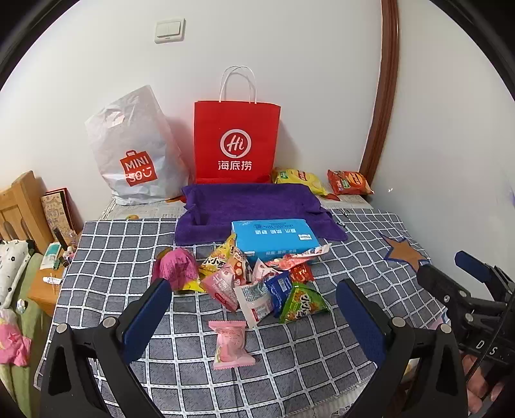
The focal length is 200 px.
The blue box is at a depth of 35 cm.
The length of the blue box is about 15 cm.
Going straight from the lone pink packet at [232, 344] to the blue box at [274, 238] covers 20 cm.
